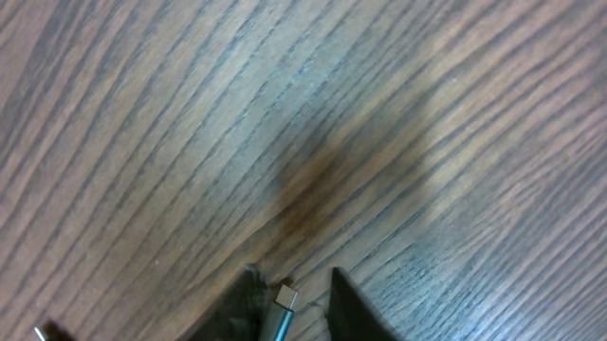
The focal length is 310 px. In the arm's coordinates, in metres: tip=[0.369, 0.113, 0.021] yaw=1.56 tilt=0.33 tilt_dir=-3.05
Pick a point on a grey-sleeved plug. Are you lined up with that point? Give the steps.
Grey-sleeved plug: pixel (279, 316)
Spot straight below the gripper: (303, 249)
Error right in the picture ≈ -0.009 m
Error up in the picture ≈ -0.028 m
Picture right, in the arm's axes = (cos(yaw), sin(yaw)) = (cos(1.56), sin(1.56)) = (0.011, 1.000)
Picture up, in the arm's axes = (-sin(yaw), cos(yaw)) = (-1.000, 0.011)
Move = error right * picture right + error up * picture up = -0.009 * (0.011, 1.000) + (-0.028) * (-1.000, 0.011) = (0.028, -0.009) m
Goal = tip + move = (0.369, 0.113) + (0.028, -0.009) = (0.397, 0.104) m
Length of the move = sqrt(0.028^2 + (-0.009)^2) = 0.029 m
Lined up (within 0.02 m)? 0.029 >= 0.02, so no
